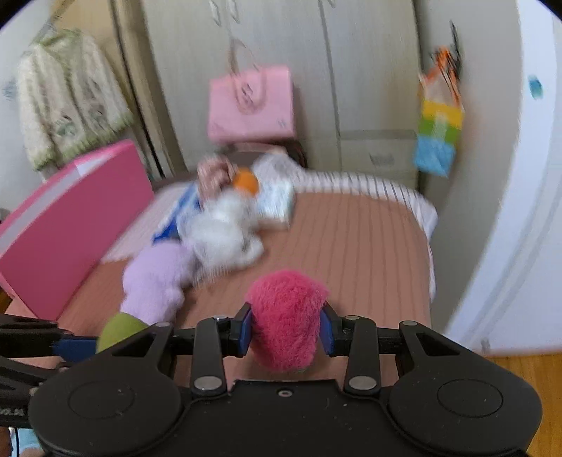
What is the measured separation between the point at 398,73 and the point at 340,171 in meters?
0.488

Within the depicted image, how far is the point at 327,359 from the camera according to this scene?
0.525 ft

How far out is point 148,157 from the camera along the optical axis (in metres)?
1.233

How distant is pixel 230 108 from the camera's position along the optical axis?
82.8cm

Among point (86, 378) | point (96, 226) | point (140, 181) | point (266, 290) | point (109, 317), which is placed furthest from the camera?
point (140, 181)

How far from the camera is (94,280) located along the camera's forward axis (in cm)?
26.2

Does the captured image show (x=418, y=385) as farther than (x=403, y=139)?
No

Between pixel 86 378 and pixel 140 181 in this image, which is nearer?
pixel 86 378

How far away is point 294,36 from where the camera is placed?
710 millimetres

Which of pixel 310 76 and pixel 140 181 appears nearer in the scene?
pixel 140 181

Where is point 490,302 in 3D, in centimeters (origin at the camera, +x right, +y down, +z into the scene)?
(54.4, 14.3, 52.2)

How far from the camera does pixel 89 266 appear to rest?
276 mm

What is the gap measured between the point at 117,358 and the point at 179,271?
159 millimetres

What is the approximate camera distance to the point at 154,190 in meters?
0.476

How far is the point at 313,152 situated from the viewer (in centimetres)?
101.7

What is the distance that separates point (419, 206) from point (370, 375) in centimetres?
31.5

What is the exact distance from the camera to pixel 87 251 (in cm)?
27.3

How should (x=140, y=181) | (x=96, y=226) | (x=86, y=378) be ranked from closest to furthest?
(x=86, y=378), (x=96, y=226), (x=140, y=181)

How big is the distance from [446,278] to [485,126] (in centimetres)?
45.1

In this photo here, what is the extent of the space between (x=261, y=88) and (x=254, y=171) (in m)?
0.499

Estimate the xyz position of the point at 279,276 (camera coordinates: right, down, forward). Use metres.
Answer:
(-0.003, 0.014, 0.128)

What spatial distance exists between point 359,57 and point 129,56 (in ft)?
3.496

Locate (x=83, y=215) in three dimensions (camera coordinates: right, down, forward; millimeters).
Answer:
(-261, -43, 264)
